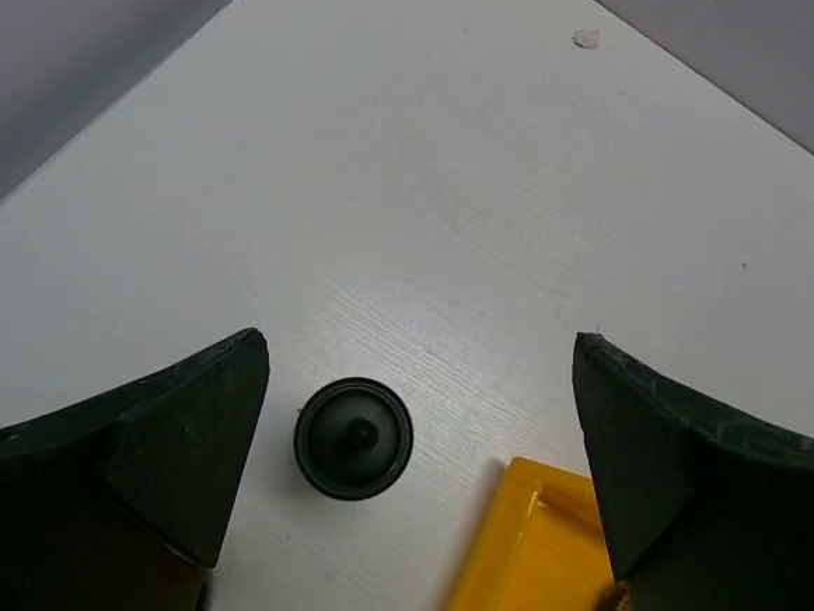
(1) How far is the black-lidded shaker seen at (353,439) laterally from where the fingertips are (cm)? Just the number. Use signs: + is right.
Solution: -3.7
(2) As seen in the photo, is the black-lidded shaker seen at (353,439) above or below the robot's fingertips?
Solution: below
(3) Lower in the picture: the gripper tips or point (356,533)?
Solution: point (356,533)
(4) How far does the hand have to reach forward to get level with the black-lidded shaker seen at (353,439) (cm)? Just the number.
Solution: 3.1
